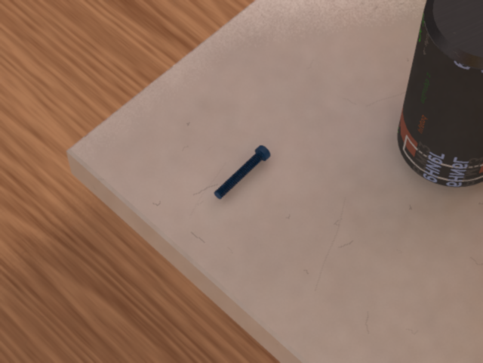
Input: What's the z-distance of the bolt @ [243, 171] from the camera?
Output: 657 mm.
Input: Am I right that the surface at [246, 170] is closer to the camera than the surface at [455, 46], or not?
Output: No.
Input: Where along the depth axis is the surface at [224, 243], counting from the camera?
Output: 639 mm.
